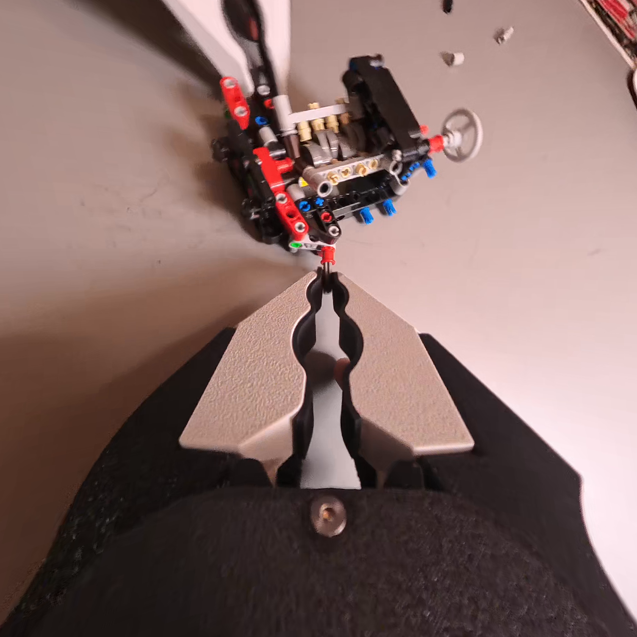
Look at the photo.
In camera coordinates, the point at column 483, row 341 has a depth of 17.5 centimeters.
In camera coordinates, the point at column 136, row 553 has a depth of 4.9 centimeters.
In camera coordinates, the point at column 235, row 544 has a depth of 4.9 centimeters.
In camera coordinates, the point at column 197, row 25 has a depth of 13.8 centimeters.
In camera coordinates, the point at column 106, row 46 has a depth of 16.3 centimeters.
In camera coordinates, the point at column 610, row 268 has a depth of 20.3 centimeters.
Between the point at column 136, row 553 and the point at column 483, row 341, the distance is 17.8 centimeters.
